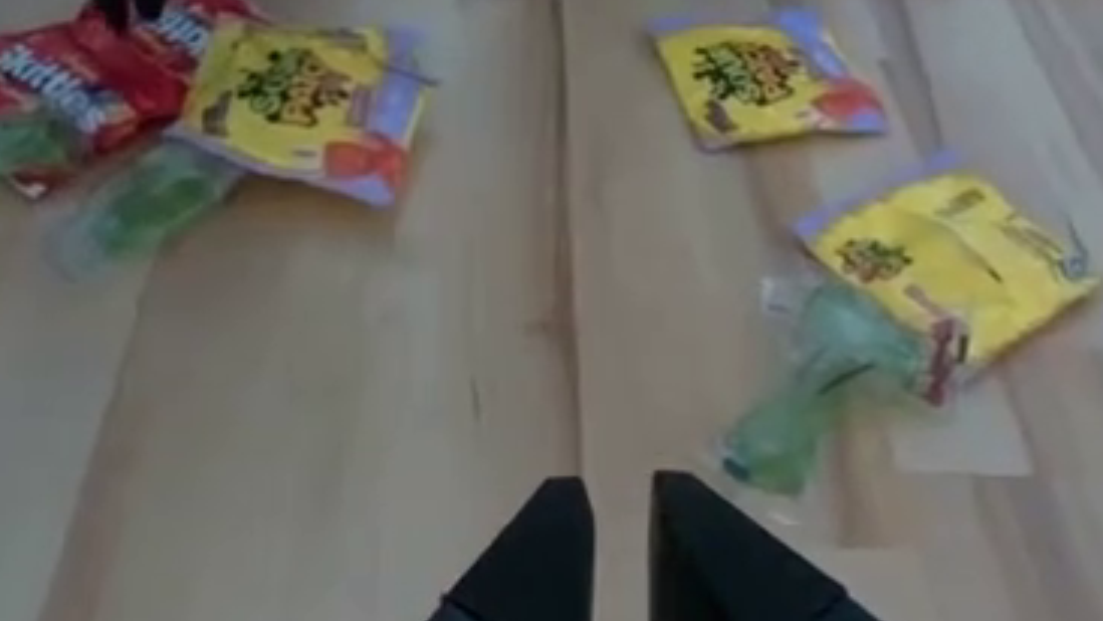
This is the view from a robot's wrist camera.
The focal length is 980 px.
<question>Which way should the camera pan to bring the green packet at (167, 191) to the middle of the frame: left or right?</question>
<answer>left</answer>
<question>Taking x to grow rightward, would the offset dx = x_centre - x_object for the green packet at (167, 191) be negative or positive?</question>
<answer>positive</answer>
